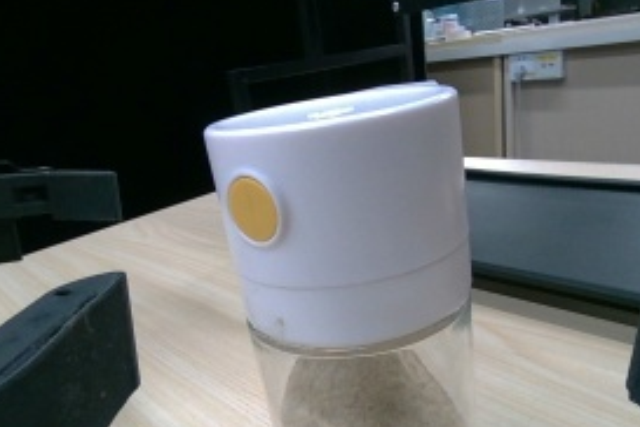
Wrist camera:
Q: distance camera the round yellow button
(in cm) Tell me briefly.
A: It's about 10.6 cm away.
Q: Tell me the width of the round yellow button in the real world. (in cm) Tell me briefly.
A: About 1.4 cm.
